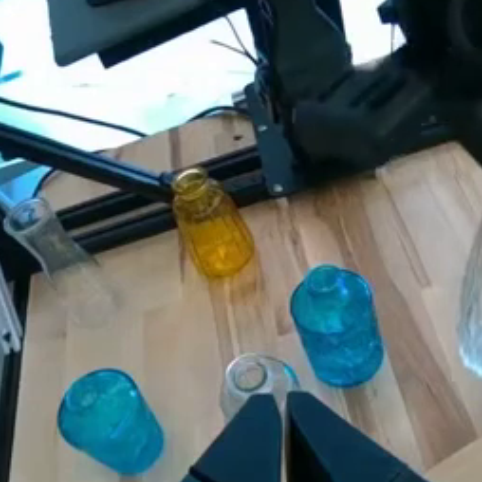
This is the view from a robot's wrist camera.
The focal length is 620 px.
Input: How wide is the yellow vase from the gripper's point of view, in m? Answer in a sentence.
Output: The width across the yellow vase works out to 0.057 m.
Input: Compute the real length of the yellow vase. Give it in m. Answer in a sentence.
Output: From one end to the other, the yellow vase is roughly 0.113 m.
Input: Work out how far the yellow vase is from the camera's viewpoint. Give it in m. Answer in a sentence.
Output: From the lens, the yellow vase is about 0.594 m away.
